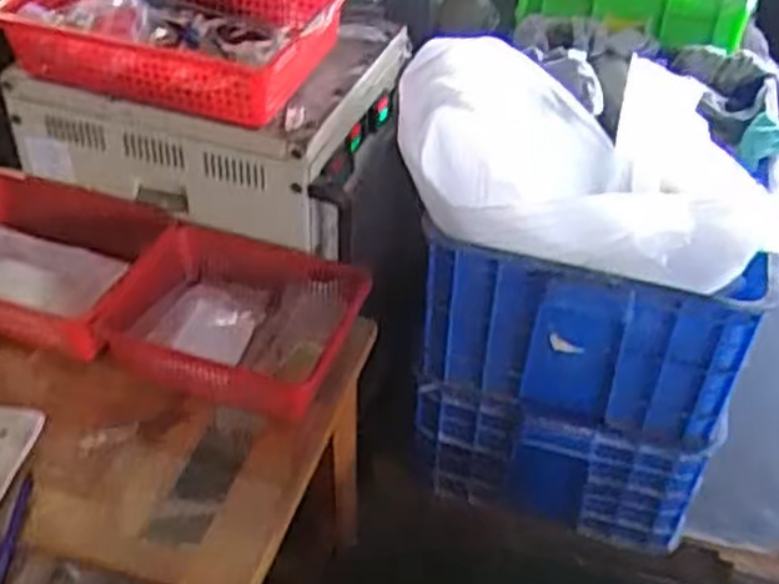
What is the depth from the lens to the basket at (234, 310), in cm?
107.3
